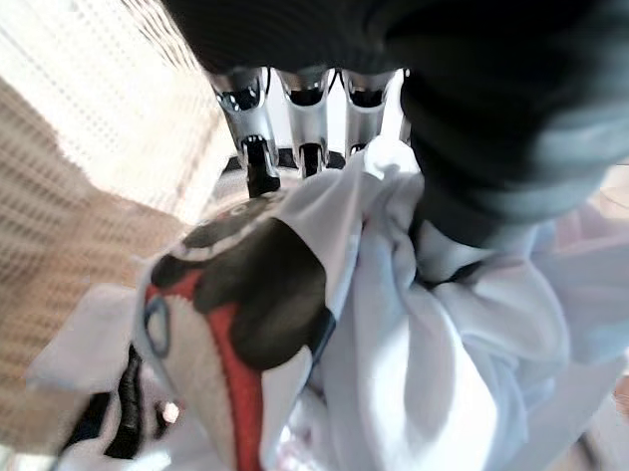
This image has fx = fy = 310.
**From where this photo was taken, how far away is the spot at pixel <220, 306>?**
Depth: 0.082 meters.

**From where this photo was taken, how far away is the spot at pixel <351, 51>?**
Depth: 0.066 meters.

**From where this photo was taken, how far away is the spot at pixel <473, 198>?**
Depth: 0.062 meters.

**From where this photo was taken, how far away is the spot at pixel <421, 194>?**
Depth: 0.076 meters.

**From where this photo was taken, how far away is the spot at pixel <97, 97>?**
Depth: 0.248 meters.

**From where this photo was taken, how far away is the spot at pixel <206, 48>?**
Depth: 0.077 meters.

